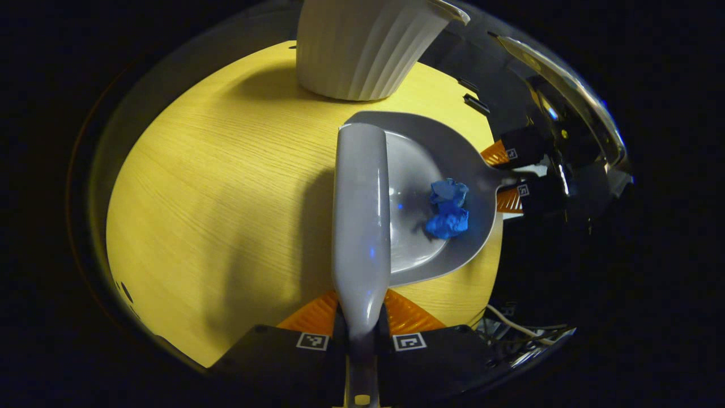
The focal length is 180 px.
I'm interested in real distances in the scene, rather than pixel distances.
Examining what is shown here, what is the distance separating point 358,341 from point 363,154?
13.6cm

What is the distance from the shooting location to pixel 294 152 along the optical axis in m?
0.176

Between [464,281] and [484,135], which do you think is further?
[484,135]

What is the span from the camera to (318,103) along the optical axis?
0.682 feet

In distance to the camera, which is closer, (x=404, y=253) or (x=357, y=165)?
(x=357, y=165)

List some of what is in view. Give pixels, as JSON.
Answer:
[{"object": "blue trash", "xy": [448, 208]}]

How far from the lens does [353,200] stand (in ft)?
0.348

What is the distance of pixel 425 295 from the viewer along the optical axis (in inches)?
6.75

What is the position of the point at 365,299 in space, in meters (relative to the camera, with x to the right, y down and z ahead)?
(0.002, 0.059, 0.090)

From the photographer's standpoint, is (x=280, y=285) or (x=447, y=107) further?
(x=447, y=107)

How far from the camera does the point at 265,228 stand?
0.490 feet

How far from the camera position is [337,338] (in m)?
0.069

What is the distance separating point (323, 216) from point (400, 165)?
9.8 cm

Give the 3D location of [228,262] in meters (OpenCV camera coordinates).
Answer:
(-0.125, 0.058, 0.129)

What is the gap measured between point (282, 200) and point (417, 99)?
27.9 cm

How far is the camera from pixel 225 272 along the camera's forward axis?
126 mm

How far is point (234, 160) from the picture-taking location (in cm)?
16.0

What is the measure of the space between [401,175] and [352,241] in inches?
4.33
